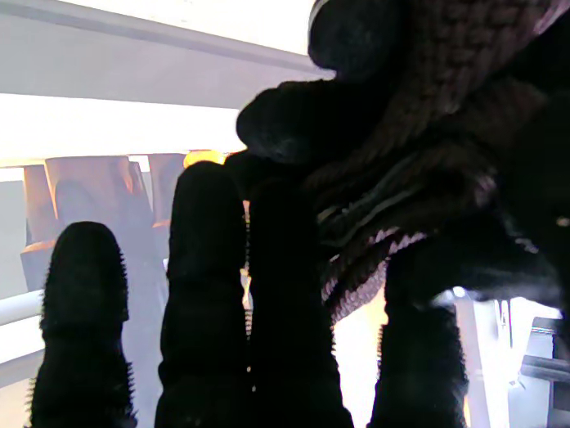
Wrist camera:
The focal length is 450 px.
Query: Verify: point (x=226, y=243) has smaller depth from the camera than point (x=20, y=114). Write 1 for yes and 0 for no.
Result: 1
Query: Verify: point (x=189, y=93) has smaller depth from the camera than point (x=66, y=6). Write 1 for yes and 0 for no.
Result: 0
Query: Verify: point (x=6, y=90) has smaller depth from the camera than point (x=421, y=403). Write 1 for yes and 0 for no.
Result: 0
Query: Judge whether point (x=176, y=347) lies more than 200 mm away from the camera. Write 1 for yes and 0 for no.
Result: 0
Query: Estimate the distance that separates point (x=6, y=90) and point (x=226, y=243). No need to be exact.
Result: 336 mm
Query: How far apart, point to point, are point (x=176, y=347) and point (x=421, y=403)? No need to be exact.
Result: 63 mm
